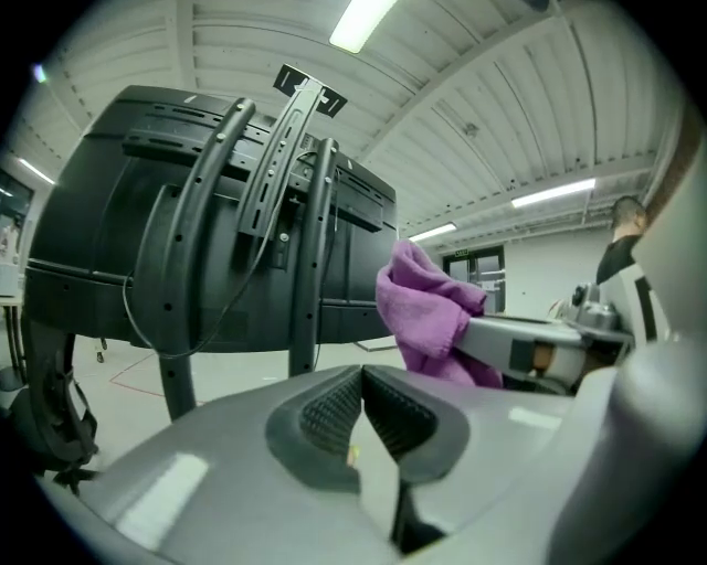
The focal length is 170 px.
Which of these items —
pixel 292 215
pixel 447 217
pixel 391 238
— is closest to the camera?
pixel 292 215

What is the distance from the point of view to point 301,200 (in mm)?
344

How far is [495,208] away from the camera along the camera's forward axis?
2.020 meters

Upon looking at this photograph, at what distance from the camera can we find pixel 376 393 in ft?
0.299

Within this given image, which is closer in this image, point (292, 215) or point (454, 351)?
point (454, 351)

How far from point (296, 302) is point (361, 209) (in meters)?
0.319

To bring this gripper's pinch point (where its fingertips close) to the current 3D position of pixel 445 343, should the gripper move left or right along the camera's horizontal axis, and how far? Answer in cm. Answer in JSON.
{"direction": "right", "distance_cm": 5.4}

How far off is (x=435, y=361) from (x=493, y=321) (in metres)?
0.051

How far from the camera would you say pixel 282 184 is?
0.987ft

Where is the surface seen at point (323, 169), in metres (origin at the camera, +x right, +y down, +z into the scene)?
(-0.069, -0.234, 0.307)

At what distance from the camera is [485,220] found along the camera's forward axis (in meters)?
2.593

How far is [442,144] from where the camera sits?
4.558 feet

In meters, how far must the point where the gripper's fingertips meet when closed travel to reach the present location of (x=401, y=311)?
0.043

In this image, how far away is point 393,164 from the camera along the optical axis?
180.7cm

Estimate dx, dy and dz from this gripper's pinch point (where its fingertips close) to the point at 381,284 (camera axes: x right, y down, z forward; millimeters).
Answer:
(13, -51, 26)

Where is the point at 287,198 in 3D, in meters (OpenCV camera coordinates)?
(-0.149, -0.182, 0.329)

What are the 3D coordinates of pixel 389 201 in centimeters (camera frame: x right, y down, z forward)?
(14.7, -35.2, 68.8)

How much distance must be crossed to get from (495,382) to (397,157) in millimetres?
2246

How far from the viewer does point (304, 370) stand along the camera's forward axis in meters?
0.251

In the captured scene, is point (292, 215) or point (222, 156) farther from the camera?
point (292, 215)

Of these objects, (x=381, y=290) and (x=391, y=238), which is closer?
(x=381, y=290)

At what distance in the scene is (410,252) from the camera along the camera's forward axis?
136 millimetres

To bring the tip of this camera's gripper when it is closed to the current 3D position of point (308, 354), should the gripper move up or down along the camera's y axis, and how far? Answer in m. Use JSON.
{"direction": "down", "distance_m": 0.069}

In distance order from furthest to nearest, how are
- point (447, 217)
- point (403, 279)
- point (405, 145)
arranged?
1. point (447, 217)
2. point (405, 145)
3. point (403, 279)

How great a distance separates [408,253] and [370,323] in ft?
1.357

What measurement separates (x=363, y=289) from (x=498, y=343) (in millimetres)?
460

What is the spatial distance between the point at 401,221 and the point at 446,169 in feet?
4.883
